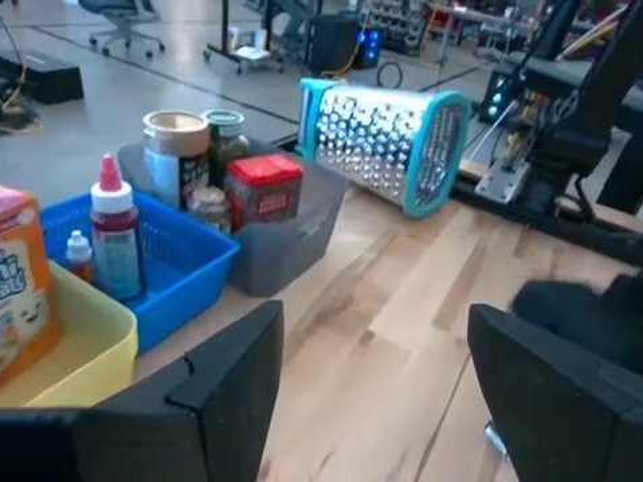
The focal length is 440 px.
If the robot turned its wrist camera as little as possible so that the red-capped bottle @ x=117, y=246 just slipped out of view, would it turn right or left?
right

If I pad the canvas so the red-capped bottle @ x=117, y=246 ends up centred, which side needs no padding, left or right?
right

